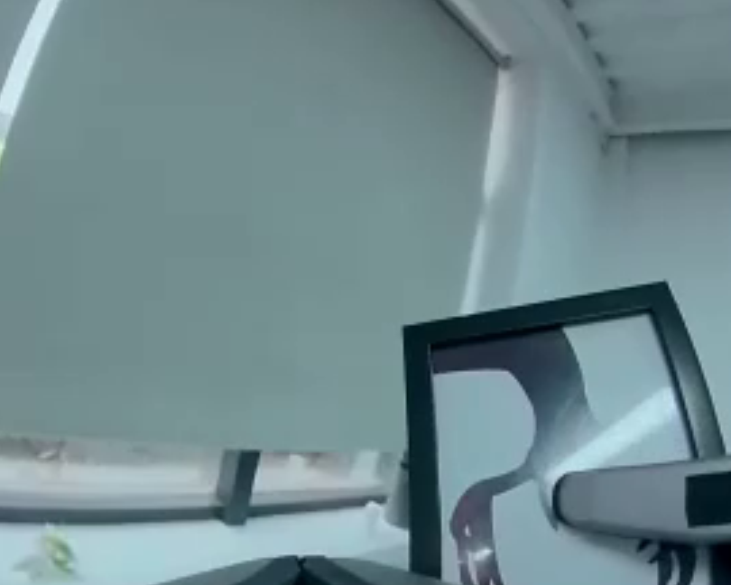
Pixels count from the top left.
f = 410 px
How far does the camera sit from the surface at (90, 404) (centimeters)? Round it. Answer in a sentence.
From the viewpoint of this photo, the surface at (90, 404) is 86 centimeters away.

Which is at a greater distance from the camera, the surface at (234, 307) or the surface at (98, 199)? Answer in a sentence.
From the camera's viewpoint, the farther of the surface at (234, 307) and the surface at (98, 199) is the surface at (234, 307).

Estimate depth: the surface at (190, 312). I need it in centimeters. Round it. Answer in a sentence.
The surface at (190, 312) has a depth from the camera of 105 centimeters.

